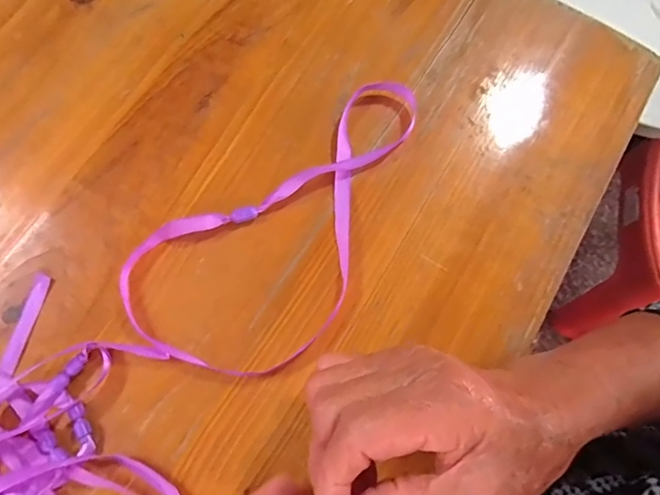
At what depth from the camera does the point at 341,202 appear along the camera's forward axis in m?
0.296

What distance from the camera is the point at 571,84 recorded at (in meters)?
0.328

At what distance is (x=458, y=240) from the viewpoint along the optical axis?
0.968 feet

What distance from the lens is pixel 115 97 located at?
31.7 cm

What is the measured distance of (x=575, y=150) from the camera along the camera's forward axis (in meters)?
0.314

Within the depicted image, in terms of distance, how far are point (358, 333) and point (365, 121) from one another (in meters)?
0.142

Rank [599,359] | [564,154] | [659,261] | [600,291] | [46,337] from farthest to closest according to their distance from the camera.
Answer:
[600,291] > [659,261] > [564,154] > [46,337] > [599,359]

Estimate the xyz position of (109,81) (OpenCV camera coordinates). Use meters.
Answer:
(-0.156, -0.117, 0.320)

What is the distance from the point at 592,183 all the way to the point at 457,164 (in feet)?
0.295

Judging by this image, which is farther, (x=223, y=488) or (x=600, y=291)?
(x=600, y=291)

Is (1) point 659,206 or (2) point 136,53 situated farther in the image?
(1) point 659,206

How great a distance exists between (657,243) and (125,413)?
0.818m

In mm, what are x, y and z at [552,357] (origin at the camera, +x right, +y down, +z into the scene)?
(113, 56, 239)

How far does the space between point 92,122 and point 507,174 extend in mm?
283

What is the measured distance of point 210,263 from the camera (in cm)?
28.6

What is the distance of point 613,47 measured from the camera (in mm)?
341

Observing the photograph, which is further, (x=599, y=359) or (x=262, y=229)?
(x=262, y=229)

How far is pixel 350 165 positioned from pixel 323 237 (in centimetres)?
5.3

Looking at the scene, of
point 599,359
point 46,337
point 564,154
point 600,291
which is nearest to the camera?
point 599,359

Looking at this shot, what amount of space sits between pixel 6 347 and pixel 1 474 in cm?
6.8

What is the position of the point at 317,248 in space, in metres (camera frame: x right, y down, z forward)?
(-0.008, 0.000, 0.290)

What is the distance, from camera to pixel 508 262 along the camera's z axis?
0.963 feet

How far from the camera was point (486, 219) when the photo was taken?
0.298 m
